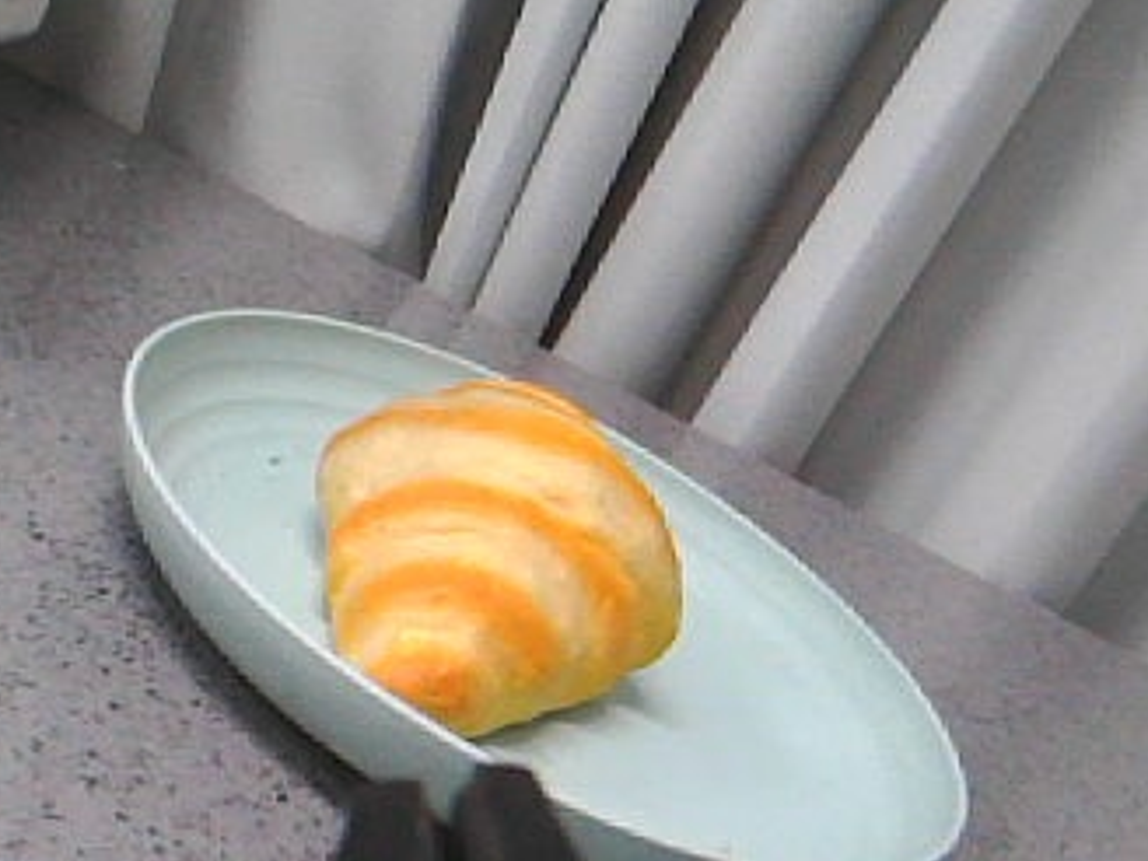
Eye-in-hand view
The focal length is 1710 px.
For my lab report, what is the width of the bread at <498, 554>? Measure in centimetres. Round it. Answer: 8 cm.
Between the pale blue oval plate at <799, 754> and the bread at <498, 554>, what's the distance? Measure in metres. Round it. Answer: 0.11 m.
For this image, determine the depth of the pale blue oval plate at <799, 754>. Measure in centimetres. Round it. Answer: 41 cm.
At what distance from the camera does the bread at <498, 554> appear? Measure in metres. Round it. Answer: 0.34 m.
